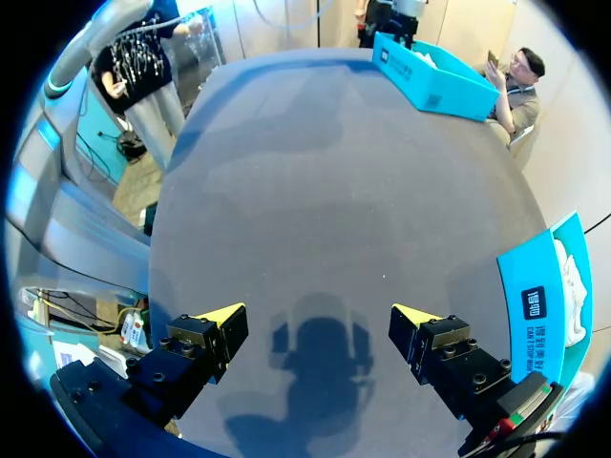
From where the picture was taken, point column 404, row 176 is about 33.0 cm away.
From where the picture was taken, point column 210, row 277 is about 26.9 cm away.
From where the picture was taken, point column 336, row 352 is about 23.2 cm away.
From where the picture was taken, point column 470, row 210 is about 30.5 cm away.
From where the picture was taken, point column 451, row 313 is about 24.2 cm away.
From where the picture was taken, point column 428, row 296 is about 25.5 cm away.
